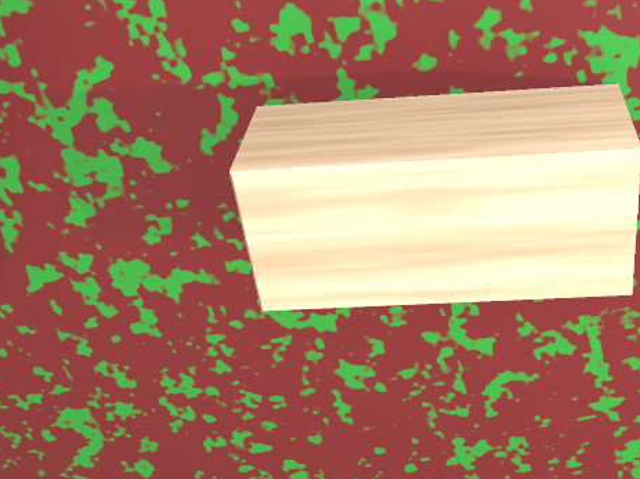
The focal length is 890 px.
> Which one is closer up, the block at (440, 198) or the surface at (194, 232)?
The block at (440, 198)
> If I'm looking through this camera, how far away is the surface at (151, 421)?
Approximately 25.5 cm
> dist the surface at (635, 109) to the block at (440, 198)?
Approximately 5.1 cm
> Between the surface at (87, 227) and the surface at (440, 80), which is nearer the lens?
The surface at (440, 80)
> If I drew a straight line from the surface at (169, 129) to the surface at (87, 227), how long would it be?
Approximately 3.6 cm
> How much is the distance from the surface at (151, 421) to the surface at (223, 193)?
Approximately 8.0 cm
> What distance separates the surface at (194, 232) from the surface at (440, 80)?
Approximately 7.0 cm
